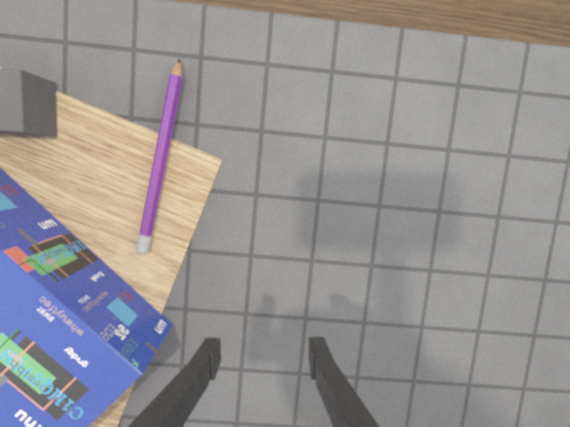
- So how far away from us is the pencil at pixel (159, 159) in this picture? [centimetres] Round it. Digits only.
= 26
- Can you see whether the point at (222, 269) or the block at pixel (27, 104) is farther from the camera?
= point at (222, 269)
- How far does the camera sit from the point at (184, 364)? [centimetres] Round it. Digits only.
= 29
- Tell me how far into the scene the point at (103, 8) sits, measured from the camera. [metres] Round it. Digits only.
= 0.26
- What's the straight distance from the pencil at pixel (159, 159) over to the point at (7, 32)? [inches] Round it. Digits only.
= 5
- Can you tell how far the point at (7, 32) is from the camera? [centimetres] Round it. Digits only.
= 26
